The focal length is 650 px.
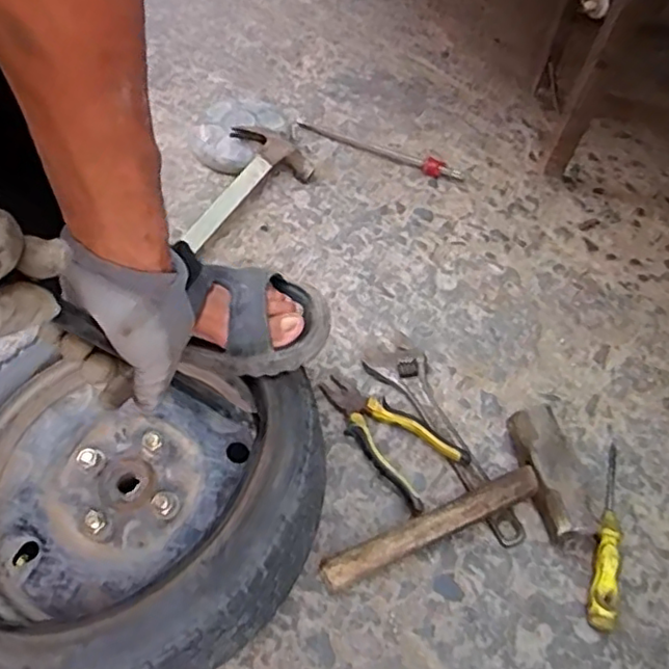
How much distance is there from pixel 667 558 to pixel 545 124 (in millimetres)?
674

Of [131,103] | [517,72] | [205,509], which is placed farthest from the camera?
[517,72]

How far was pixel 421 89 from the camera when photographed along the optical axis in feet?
3.616

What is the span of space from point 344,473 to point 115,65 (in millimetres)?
528

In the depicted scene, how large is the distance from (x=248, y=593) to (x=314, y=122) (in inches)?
29.16

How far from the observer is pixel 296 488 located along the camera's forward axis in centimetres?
61.9

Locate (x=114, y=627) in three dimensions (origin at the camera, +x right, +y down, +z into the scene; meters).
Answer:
(-0.189, 0.252, 0.563)

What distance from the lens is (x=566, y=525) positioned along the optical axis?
2.164 ft

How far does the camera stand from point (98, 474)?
2.273ft

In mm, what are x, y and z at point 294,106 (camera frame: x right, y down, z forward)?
(-65, -371, 1067)

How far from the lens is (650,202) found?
965 mm

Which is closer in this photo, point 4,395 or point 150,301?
point 150,301

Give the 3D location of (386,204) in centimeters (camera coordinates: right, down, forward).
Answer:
(7.7, -19.1, 95.8)

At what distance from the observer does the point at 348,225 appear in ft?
3.065

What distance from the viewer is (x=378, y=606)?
2.201 feet

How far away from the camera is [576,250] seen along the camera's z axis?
3.005 feet

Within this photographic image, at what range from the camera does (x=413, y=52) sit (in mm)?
1154

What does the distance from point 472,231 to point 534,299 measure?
0.457ft

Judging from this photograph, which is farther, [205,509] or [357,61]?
[357,61]

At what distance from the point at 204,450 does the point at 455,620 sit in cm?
31.2

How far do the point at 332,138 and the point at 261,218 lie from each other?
0.194 metres

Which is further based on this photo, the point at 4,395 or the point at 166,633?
the point at 4,395

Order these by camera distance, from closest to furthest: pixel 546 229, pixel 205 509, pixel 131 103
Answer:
pixel 131 103, pixel 205 509, pixel 546 229
